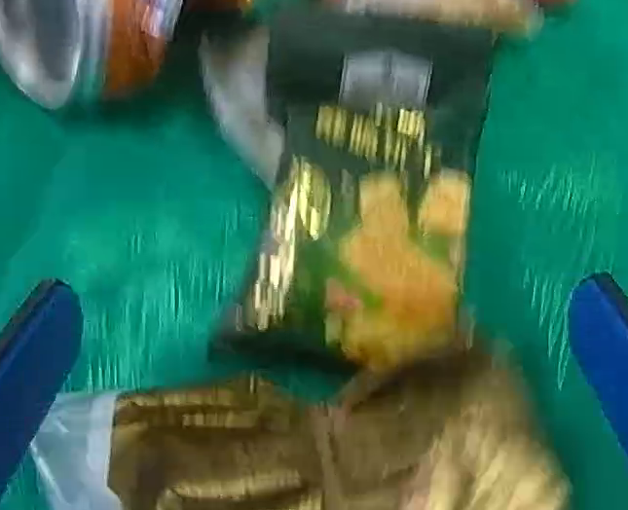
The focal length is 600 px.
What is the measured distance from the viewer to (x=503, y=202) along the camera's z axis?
14.4 centimetres

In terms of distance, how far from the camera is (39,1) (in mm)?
134

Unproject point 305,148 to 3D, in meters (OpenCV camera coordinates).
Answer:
(-0.002, -0.022, 0.121)

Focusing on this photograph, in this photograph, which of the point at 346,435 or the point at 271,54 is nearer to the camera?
the point at 346,435

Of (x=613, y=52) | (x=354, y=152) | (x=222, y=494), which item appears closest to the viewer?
(x=222, y=494)

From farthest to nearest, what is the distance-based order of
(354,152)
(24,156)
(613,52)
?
(613,52), (24,156), (354,152)

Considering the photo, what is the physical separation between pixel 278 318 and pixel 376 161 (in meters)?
0.038

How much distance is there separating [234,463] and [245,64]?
9.0 centimetres

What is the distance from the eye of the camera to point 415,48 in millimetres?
129

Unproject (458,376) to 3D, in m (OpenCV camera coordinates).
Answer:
(0.025, 0.022, 0.102)

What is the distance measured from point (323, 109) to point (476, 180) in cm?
4.6

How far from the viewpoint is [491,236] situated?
0.140 meters

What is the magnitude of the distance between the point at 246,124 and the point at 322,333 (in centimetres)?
5.3

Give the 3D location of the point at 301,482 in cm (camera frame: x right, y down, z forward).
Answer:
(-0.2, 3.7, 9.2)

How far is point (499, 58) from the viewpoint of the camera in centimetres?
16.4

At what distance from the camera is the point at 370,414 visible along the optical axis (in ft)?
0.324

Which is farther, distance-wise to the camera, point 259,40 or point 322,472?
point 259,40

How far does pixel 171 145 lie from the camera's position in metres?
0.149

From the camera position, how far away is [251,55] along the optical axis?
0.444 feet

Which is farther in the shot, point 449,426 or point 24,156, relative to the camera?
point 24,156

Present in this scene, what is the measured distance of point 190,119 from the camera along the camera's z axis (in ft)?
0.499

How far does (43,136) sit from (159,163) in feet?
0.116

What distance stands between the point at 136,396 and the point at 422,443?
48 mm
